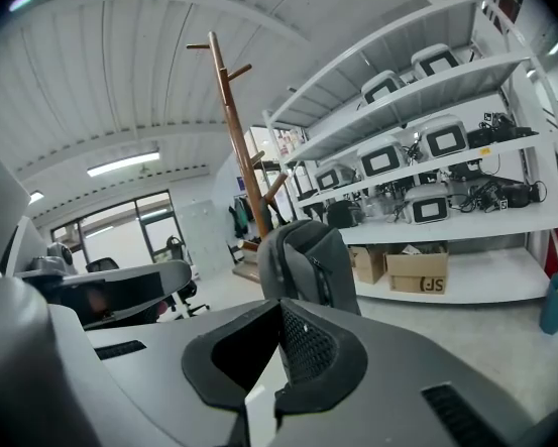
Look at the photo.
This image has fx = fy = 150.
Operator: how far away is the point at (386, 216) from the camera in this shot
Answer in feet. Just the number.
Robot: 3.9
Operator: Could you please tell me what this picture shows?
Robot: It shows a bright indoor workspace seen past a dark gripper, with a grey backpack on a wooden stand and white shelves of equipment.
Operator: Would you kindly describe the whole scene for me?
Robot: This is a wide-angle, tilted view of a workshop-like room with a white ribbed ceiling and bright strip lights. White shelves on the right hold several white devices, black equipment with cables, and cardboard boxes. A wooden stand with a grey bag is near the middle, and office chairs and large windows are on the left.
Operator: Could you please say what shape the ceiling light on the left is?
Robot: A long, thin strip.
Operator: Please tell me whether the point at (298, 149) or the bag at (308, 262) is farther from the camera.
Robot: point at (298, 149)
